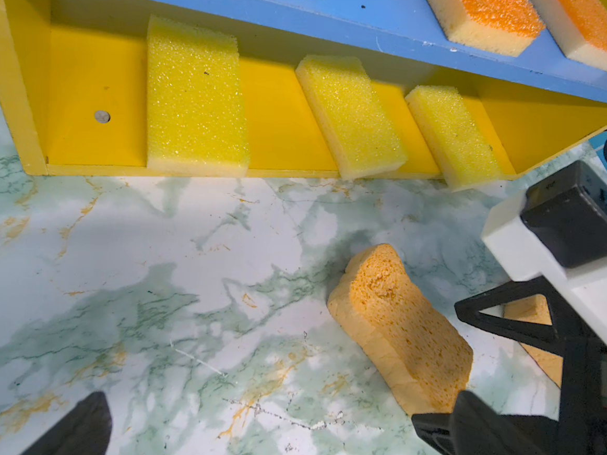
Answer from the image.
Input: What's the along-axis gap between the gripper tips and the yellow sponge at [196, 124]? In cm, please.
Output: 18.2
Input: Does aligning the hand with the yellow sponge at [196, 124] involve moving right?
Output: no
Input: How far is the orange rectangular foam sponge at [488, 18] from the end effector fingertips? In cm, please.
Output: 21.9
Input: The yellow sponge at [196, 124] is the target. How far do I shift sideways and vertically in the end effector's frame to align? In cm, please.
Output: 5.4 left / 2.8 up
